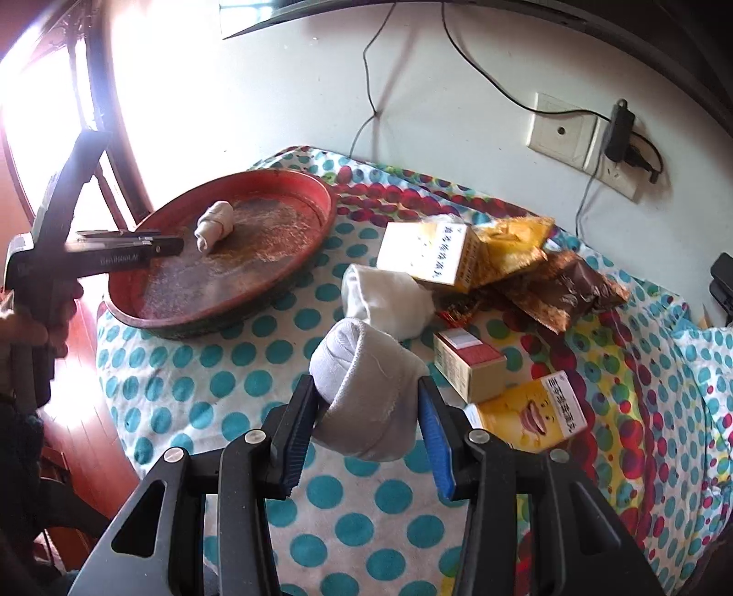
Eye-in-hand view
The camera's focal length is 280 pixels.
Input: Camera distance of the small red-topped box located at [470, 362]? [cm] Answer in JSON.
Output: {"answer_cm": 16.2}
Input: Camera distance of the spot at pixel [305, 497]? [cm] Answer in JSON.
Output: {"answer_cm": 15.6}
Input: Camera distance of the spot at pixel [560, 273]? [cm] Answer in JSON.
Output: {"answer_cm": 23.3}
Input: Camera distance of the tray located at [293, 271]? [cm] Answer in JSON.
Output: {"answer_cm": 24.4}
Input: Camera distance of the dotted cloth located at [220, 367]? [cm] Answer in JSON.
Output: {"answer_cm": 22.0}
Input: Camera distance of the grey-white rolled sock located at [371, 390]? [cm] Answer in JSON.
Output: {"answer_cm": 10.4}
